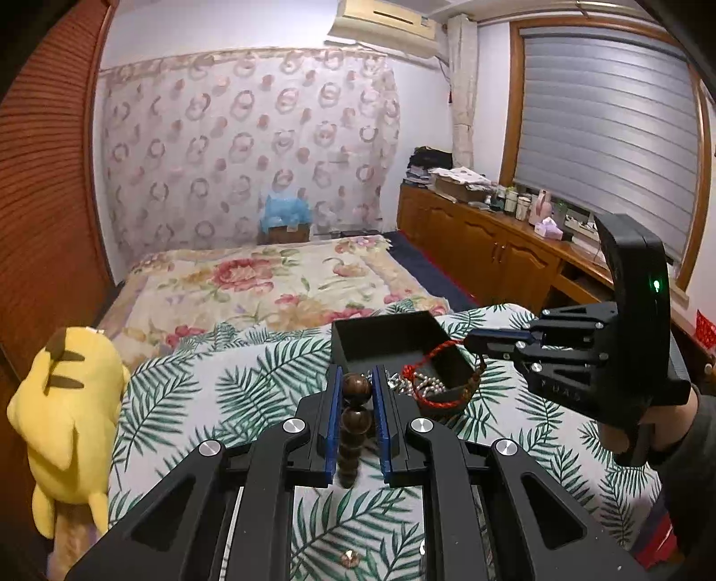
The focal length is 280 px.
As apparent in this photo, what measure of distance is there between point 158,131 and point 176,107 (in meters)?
0.202

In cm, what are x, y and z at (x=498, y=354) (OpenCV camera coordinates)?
(10.1, 3.6, 17.8)

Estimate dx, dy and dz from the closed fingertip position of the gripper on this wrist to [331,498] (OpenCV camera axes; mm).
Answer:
(-22, 133, 63)

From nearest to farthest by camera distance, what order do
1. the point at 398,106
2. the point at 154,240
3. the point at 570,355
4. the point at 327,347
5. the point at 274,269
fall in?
the point at 570,355 → the point at 327,347 → the point at 274,269 → the point at 154,240 → the point at 398,106

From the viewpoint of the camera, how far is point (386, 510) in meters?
0.187

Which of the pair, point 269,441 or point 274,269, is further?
point 274,269

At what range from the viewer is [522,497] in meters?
0.045

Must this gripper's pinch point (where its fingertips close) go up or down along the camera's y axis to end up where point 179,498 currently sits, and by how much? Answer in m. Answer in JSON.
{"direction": "down", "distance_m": 0.016}

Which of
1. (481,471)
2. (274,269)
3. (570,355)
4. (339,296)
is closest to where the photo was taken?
(481,471)

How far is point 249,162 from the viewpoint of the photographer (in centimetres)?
166.5

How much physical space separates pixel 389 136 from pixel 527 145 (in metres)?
1.085

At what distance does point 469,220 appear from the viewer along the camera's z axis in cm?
160.0

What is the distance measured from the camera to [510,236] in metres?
1.335

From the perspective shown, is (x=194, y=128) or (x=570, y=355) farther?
(x=194, y=128)

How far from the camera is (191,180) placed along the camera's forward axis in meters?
1.538

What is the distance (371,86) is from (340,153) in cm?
62.1

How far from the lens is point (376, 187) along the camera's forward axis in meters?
2.067

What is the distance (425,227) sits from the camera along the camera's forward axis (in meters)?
2.018

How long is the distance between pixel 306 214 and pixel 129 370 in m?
1.682

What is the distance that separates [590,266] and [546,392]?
1.323 meters

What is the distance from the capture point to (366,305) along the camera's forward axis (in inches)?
37.78

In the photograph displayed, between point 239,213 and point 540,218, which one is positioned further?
point 239,213

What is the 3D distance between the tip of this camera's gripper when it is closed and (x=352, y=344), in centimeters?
20.3

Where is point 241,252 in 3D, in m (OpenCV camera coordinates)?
(-0.571, -0.258, 1.257)

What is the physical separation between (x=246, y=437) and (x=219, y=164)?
76.49 inches

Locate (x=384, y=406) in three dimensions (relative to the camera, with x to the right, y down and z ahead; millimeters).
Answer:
(9, 34, 87)

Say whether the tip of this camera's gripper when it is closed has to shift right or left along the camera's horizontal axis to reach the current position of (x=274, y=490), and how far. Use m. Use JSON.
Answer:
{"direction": "left", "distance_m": 0.020}
